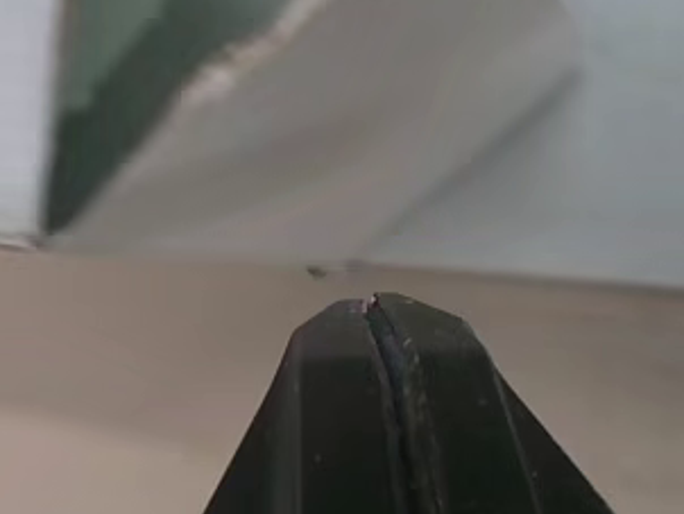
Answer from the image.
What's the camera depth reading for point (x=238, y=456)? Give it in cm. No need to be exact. roughly 7 cm
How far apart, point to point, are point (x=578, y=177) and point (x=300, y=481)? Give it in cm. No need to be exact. roughly 10 cm
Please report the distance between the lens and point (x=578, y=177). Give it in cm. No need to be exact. roughly 15 cm
